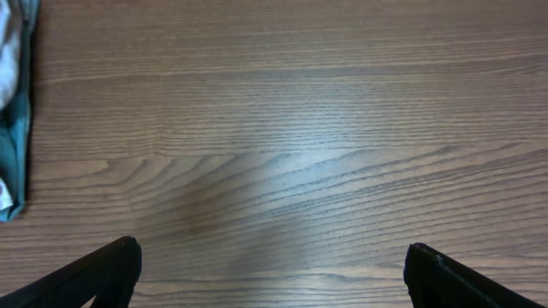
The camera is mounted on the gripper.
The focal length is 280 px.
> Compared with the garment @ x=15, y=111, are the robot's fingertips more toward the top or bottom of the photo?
bottom
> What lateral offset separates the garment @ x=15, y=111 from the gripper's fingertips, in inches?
9.8 to the left
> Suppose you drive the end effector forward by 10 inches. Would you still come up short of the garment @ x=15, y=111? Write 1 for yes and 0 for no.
0
